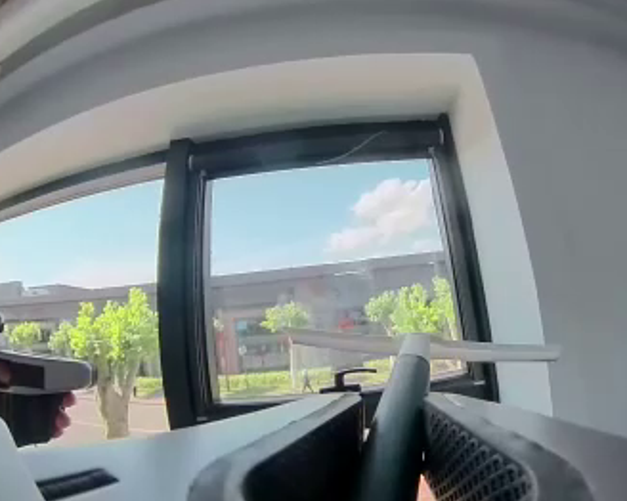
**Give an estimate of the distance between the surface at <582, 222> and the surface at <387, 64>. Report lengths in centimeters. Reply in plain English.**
The direct distance between the surface at <582, 222> and the surface at <387, 64> works out to 65.1 cm.

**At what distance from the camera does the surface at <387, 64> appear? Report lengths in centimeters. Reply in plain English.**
The estimated depth of the surface at <387, 64> from the camera is 68.4 cm.

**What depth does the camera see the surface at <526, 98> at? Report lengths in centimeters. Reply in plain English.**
From the viewpoint of this photo, the surface at <526, 98> is 56.9 cm away.

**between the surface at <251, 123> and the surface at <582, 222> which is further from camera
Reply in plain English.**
Between the surface at <251, 123> and the surface at <582, 222>, the more distant from the lens is the surface at <251, 123>.

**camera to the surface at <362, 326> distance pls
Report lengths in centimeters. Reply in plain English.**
The surface at <362, 326> is at a depth of 90.5 cm.

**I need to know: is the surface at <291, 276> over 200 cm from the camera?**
No.

